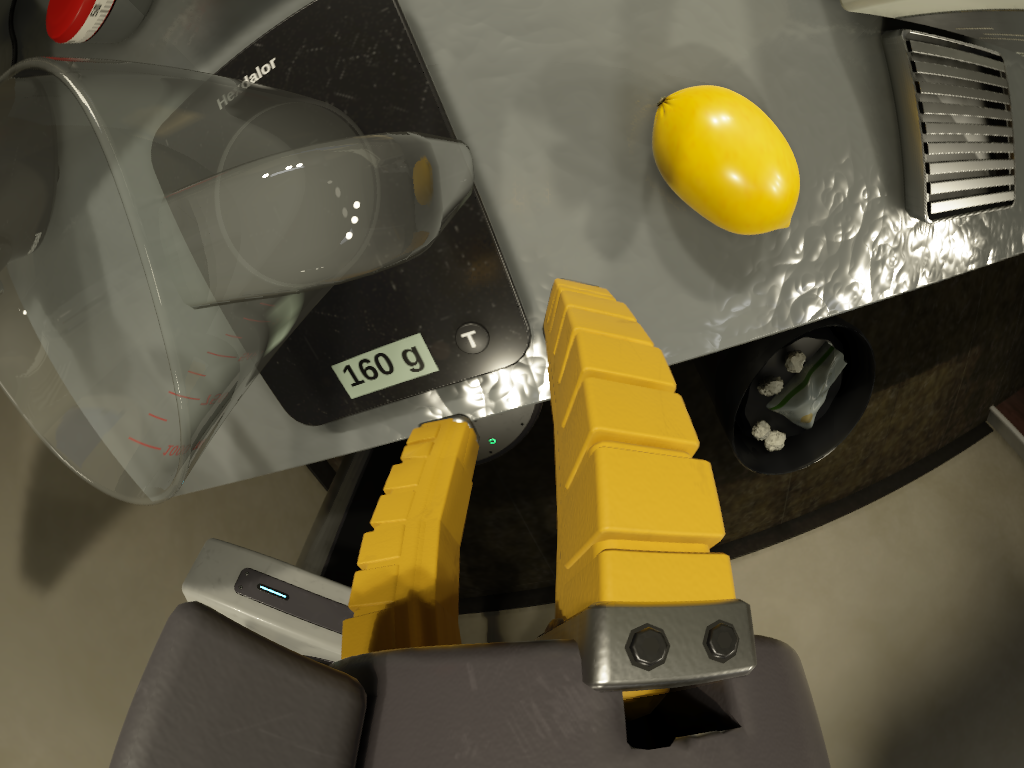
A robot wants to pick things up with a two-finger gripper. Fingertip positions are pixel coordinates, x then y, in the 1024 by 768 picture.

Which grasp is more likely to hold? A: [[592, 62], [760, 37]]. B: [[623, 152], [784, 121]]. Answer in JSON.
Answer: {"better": "B", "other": "misses"}

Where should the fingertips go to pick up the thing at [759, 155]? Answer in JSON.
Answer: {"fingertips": [[686, 65], [742, 248]]}

